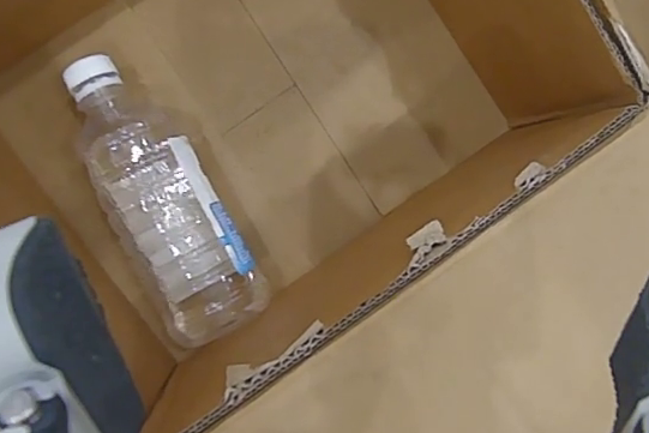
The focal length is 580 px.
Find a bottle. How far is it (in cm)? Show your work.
Location: (164, 210)
Opposite edges: (84, 57), (230, 329)
Size in pixels = √((230 - 84)² + (329 - 57)²) = 309 px
Physical size ≈ 18.3 cm
Distance = focal length · physical size / size in pixels = 580 · 18.3 / 309 = 34.3 cm
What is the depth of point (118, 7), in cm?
37.1
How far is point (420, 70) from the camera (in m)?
0.397
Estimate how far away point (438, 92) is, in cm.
39.9
